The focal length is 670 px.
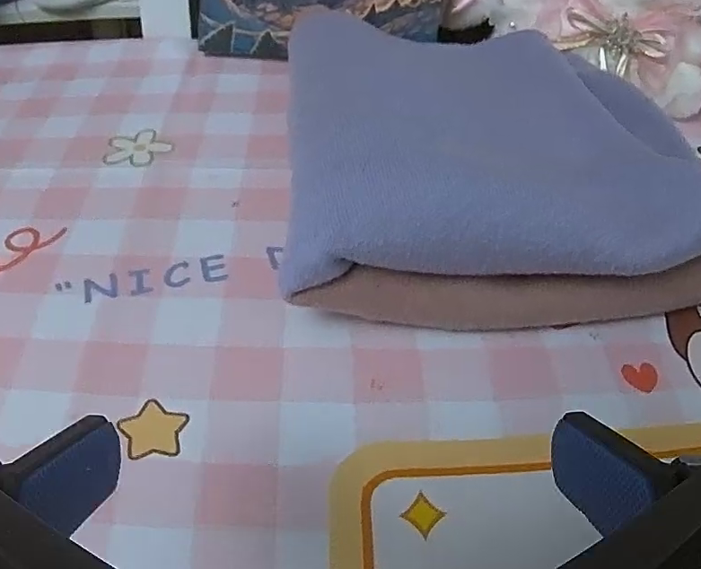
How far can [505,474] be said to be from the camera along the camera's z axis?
0.716ft

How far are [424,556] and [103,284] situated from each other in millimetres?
172

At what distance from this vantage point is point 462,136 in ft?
0.911

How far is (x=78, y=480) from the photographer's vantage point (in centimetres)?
11.4

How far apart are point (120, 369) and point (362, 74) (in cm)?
18.1

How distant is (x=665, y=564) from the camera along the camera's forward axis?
70 millimetres

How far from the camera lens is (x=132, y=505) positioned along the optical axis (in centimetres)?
20.1

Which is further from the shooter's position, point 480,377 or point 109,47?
point 109,47

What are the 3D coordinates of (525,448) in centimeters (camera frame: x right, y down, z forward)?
(6.2, 5.8, 22.6)

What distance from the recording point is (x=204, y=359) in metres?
0.248

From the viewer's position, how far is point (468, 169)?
25.3cm

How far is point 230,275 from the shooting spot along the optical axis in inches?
11.15

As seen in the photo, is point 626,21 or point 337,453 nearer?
point 337,453

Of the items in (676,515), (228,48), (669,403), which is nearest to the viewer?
(676,515)

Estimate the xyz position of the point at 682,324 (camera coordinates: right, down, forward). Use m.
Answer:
(0.149, 0.019, 0.275)

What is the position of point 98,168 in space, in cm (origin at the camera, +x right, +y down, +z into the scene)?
(-13.5, -6.1, 33.7)

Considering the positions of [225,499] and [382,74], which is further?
[382,74]

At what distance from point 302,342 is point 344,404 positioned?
33 mm

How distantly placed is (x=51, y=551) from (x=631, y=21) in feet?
1.401

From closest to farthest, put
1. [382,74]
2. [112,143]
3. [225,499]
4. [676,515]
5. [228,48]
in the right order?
1. [676,515]
2. [225,499]
3. [382,74]
4. [112,143]
5. [228,48]

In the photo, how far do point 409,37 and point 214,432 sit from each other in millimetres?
290

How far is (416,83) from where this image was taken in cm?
31.7

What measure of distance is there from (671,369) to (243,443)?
0.174 metres
